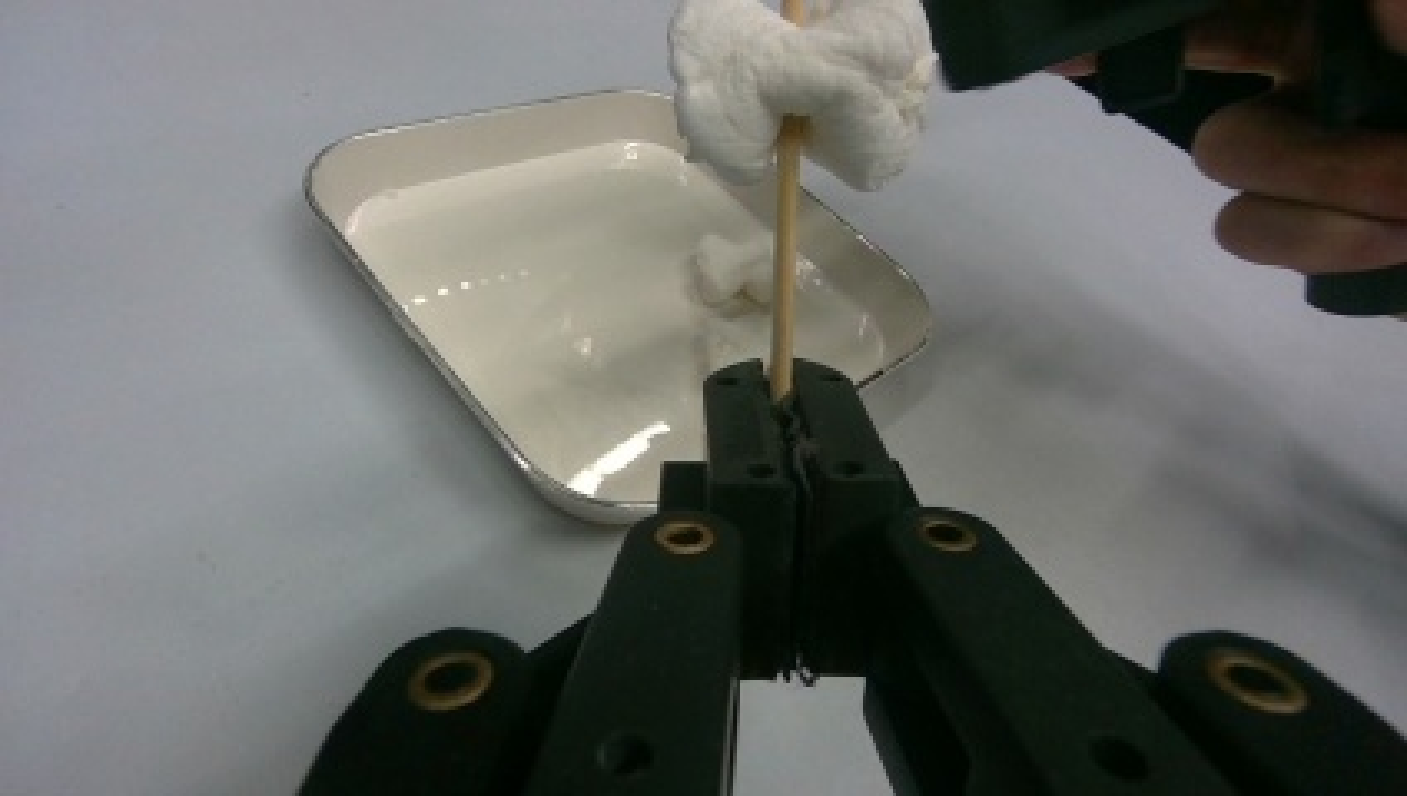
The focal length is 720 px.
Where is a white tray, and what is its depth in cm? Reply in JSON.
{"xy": [535, 270], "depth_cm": 21.9}
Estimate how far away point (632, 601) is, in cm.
6.4
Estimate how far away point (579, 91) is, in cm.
29.9
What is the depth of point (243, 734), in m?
0.125
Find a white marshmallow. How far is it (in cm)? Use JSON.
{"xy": [831, 67], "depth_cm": 10.0}
